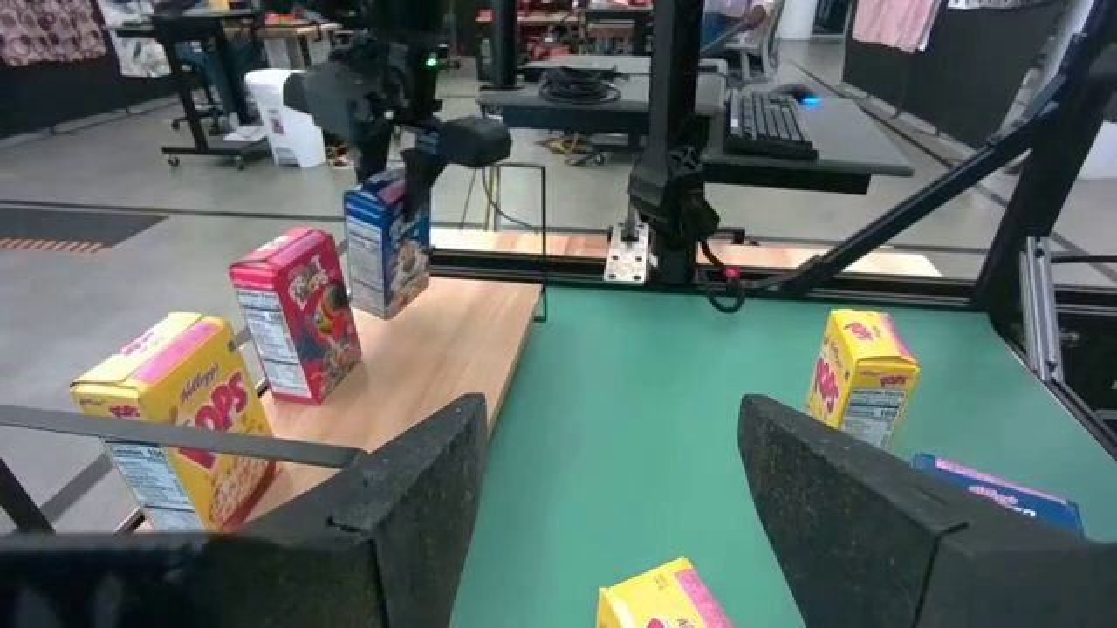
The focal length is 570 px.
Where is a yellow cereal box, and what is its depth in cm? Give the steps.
Position in the image: (866, 367)
Edge pixels: (817, 361), (913, 389)
Span in pixels = √((913 − 817)² + (389 − 361)²) = 100 px
Real span ≈ 7.0 cm
Distance from the camera = focal length × real span ÷ span in pixels = 570 × 7.0 ÷ 100 = 39.9 cm
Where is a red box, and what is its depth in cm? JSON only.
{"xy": [288, 281], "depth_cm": 40.8}
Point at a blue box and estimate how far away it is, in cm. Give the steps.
Position in the image: (390, 234)
Edge pixels: (349, 247), (429, 241)
Span in pixels = √((429 − 349)² + (247 − 241)²) = 80 px
Real span ≈ 7.3 cm
Distance from the camera = focal length × real span ÷ span in pixels = 570 × 7.3 ÷ 80 = 52.0 cm
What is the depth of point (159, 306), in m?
2.31
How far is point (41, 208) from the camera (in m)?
3.19
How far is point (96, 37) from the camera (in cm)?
438.0
